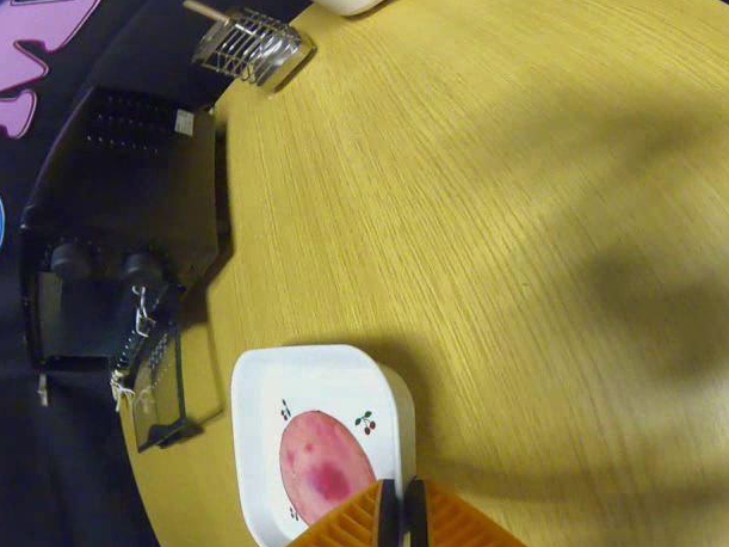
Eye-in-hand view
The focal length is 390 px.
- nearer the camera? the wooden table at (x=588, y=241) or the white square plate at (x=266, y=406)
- That would be the wooden table.
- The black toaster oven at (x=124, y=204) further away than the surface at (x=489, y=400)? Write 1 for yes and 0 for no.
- 1
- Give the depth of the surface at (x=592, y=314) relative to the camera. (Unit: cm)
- The surface at (x=592, y=314) sits about 13.3 centimeters away.
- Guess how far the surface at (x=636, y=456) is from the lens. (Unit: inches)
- Estimated at 4.3 inches.
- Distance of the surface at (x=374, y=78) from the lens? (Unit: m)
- I'd estimate 0.239 meters.
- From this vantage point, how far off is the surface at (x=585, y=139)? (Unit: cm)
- Its depth is about 14.1 centimeters.
